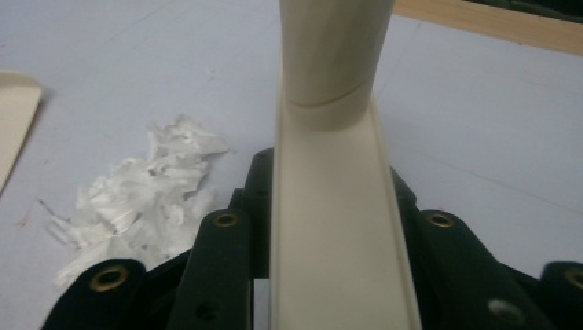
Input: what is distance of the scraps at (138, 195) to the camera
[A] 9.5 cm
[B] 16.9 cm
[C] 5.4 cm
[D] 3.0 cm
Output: B
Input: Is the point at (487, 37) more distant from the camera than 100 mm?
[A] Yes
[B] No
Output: A
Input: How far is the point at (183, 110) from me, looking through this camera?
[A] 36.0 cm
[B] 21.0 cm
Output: B
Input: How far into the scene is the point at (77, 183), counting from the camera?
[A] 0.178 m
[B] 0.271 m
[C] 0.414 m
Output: A
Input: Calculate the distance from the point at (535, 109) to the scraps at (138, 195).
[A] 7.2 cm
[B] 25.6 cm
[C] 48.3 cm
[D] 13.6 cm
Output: B
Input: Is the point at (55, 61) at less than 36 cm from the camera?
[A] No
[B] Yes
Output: B
